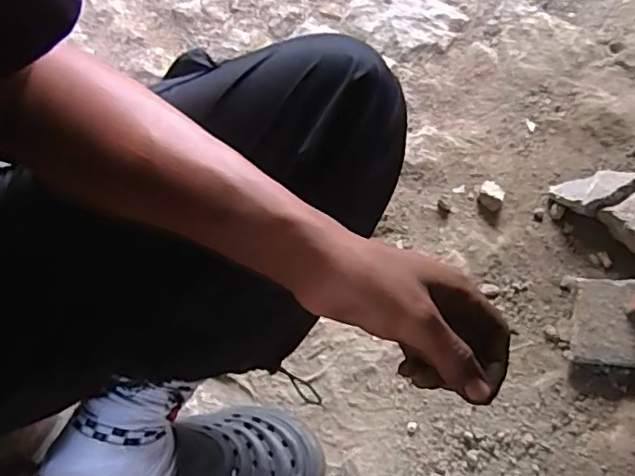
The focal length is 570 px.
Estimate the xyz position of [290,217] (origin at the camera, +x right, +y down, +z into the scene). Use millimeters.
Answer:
(-16, -12, 339)

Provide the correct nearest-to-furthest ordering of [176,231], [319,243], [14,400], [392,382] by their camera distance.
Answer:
[319,243] < [176,231] < [14,400] < [392,382]

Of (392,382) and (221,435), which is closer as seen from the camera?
(221,435)

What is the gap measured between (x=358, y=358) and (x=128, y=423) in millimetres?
260

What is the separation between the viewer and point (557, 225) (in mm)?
711

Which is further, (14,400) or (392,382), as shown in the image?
(392,382)

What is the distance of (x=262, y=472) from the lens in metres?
0.56

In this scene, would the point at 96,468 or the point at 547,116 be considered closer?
the point at 96,468

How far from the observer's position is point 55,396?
1.574ft

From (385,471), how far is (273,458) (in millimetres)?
120

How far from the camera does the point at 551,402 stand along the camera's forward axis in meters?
0.61

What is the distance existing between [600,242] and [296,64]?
0.47m

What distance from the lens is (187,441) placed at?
0.56 m

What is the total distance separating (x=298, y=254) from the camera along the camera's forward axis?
0.34 m

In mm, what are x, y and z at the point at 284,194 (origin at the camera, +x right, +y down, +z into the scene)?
(-20, -27, 354)

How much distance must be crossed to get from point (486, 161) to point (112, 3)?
0.62 metres

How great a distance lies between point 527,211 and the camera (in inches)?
28.65

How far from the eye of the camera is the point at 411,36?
853mm

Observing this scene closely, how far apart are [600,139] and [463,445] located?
1.476 ft

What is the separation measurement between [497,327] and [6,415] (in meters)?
0.39

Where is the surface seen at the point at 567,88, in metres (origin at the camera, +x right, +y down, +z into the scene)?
(0.357, -0.214, 0.799)

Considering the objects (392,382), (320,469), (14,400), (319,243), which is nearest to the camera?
(319,243)

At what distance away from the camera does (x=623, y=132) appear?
0.76 m
